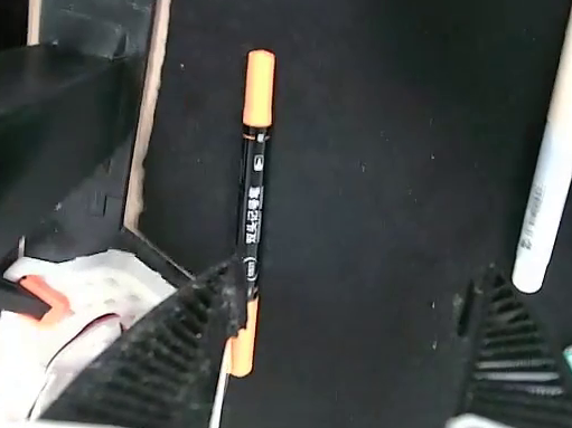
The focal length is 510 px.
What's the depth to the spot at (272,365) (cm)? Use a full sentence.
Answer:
Looking through the camera, the spot at (272,365) is about 24.2 cm away.
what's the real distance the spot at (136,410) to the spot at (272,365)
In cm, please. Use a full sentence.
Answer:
distance from the spot at (136,410) to the spot at (272,365) is roughly 16.1 cm
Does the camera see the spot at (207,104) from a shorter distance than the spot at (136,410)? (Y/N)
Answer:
N
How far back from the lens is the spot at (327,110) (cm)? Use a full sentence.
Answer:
The depth of the spot at (327,110) is 19.4 cm.
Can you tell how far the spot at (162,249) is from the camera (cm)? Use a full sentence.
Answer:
From the lens, the spot at (162,249) is about 21.8 cm away.
